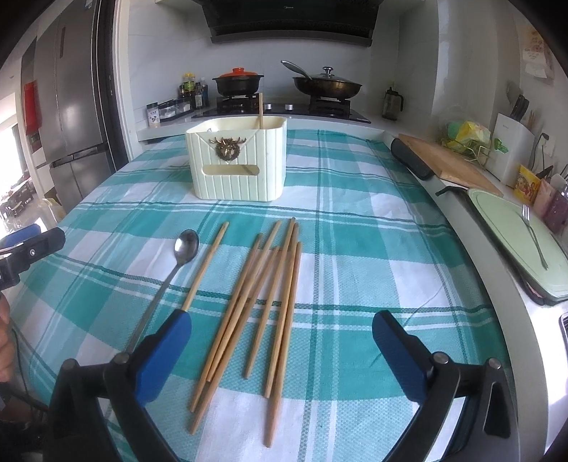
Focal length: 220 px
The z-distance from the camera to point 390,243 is 298 mm.
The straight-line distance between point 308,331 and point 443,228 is 314 mm.
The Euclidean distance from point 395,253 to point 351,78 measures 1218 mm.
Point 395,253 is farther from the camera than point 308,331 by 85 mm.
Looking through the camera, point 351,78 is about 1030 mm away.
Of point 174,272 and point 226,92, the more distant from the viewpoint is point 226,92.
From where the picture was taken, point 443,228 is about 326 mm away.
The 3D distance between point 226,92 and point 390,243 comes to 1003 mm.
